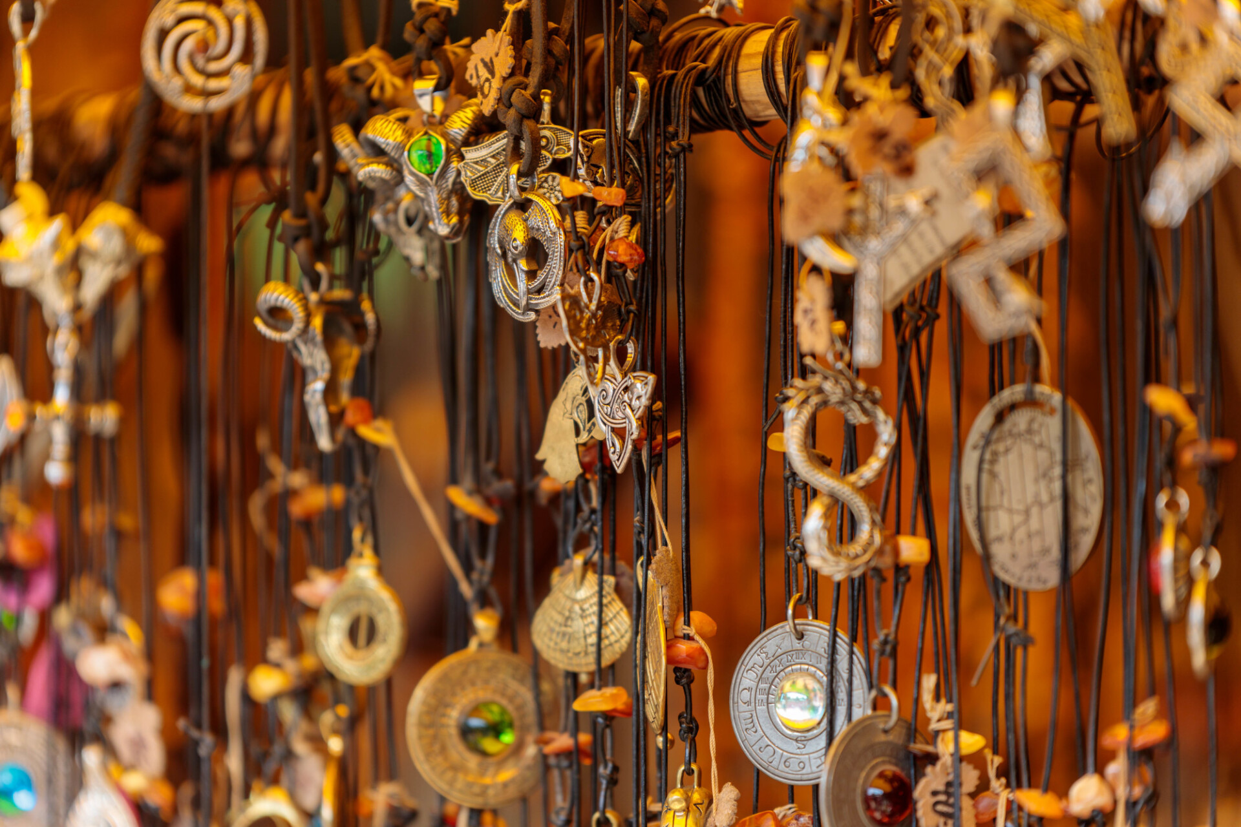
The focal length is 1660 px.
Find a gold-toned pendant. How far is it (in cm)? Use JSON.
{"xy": [477, 723], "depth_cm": 38.7}
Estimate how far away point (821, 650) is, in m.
0.33
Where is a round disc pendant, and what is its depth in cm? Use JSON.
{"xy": [1030, 486], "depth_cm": 30.4}
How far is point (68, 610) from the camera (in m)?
0.44
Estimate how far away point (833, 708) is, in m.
0.32
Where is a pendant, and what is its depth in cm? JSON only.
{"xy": [832, 481], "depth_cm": 30.6}
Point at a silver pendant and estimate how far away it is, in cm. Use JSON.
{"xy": [795, 697], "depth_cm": 33.1}
